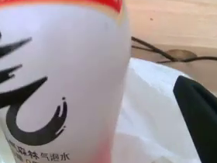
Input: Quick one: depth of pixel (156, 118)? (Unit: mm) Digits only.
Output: 180
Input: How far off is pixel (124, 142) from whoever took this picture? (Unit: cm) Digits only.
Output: 17.3
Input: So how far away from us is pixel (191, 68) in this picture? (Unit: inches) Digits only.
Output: 14.7
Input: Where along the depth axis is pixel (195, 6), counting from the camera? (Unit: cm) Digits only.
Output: 41.5
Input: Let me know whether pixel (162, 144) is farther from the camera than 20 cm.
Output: nope
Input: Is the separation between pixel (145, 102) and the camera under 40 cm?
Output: yep
